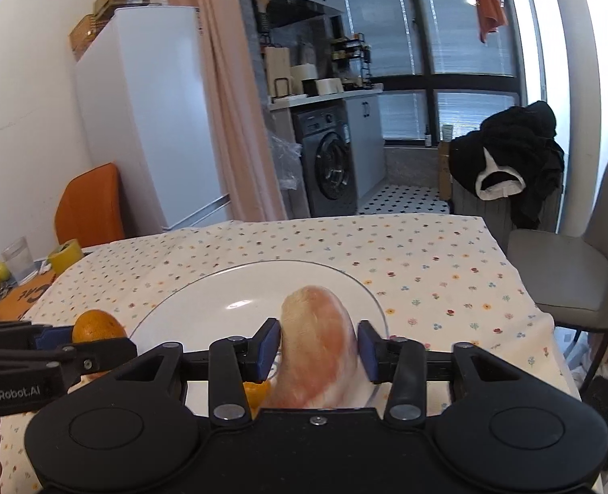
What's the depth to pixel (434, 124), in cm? 227.4 cm.
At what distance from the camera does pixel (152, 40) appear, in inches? Its depth is about 30.8 in.
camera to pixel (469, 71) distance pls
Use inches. Depth: 73.7 in.
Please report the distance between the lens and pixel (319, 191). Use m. Maybe 1.758 m.
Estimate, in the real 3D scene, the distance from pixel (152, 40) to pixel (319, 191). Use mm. I'd say 1237 mm.
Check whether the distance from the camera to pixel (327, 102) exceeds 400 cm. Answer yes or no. no
